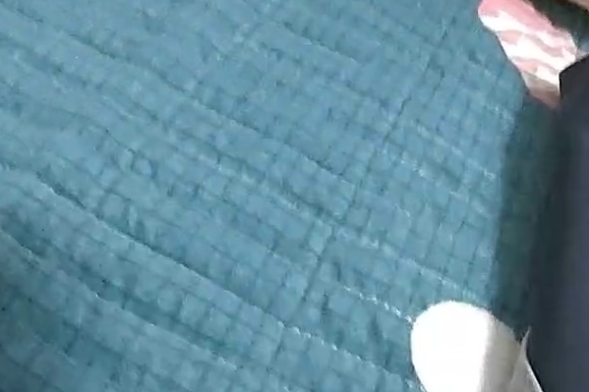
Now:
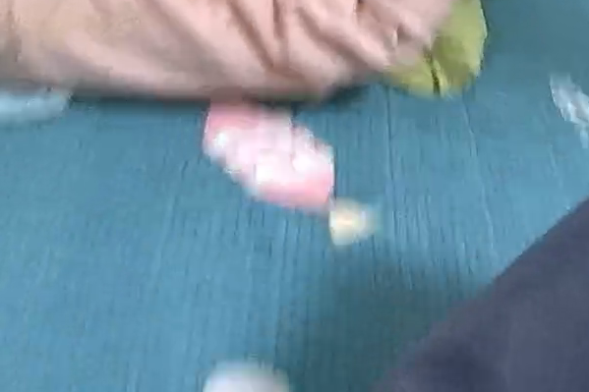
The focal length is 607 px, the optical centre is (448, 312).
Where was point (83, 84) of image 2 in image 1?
out of view
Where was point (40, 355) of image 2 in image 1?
[187, 144]
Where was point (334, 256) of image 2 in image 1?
out of view
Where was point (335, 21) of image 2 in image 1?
out of view
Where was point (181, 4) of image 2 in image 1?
out of view
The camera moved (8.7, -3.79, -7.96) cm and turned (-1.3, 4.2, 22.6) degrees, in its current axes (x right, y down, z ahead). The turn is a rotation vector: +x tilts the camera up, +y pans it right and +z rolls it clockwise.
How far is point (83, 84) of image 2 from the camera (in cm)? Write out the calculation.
In image 1: out of view, so can't triangulate
Estimated depth ≈ 30.6 cm
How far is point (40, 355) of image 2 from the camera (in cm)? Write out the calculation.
In image 1: (187, 144)
Lens distortion: too large to triangulate
Estimated depth ≈ 23.7 cm
